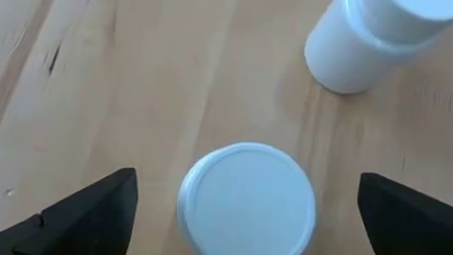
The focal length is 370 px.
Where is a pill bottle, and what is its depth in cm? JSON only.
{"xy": [249, 208], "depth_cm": 9.6}
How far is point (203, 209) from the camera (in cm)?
9.5
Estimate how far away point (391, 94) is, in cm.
18.3
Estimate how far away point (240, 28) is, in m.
0.18
